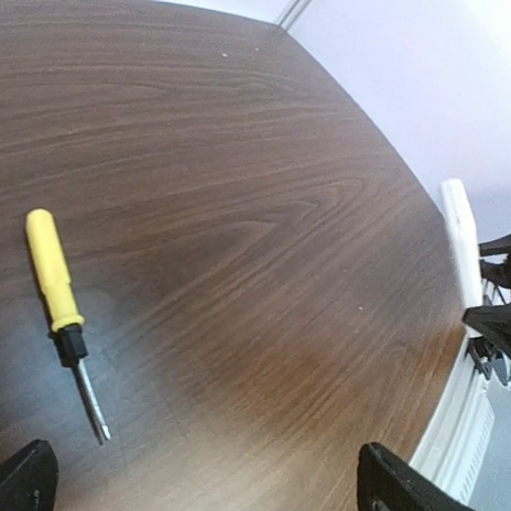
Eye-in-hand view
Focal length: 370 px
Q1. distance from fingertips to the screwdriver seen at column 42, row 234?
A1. 17.3 centimetres.

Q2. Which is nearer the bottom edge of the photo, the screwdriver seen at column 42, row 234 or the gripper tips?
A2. The gripper tips.

